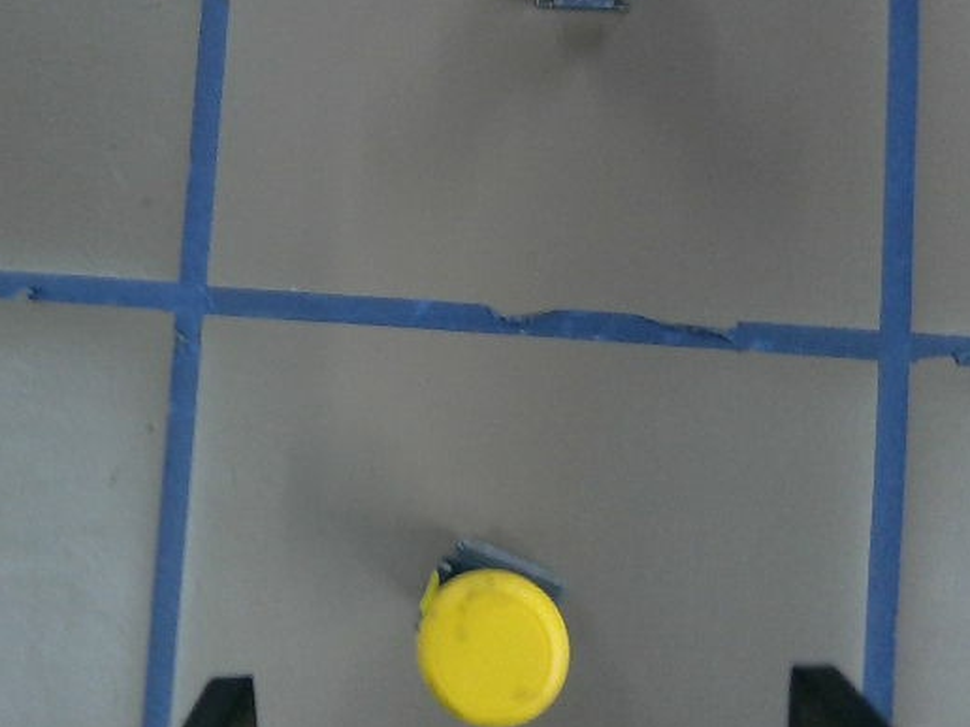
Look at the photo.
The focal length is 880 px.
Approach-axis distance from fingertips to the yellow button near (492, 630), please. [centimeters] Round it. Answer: Roughly 6 cm.
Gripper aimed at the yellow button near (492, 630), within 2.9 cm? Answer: Yes.
